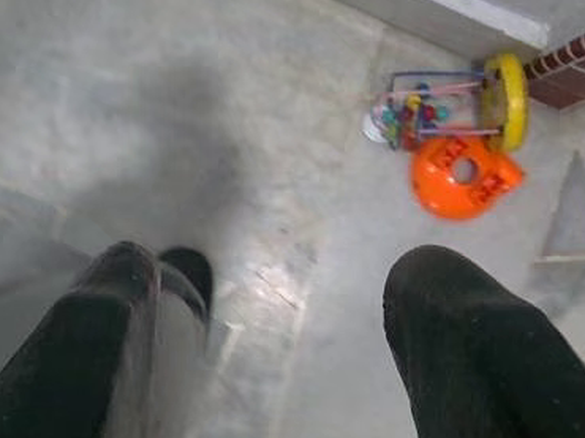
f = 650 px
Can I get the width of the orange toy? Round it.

8 cm

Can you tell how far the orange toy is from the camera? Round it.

61 cm

